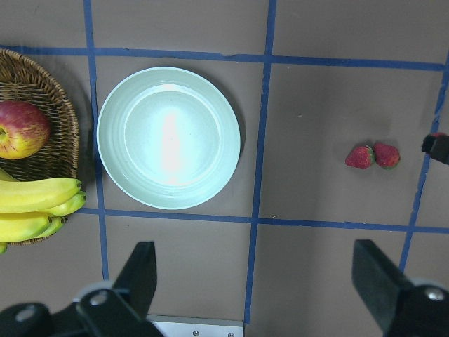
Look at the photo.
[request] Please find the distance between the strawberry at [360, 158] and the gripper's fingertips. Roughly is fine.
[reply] 338 mm
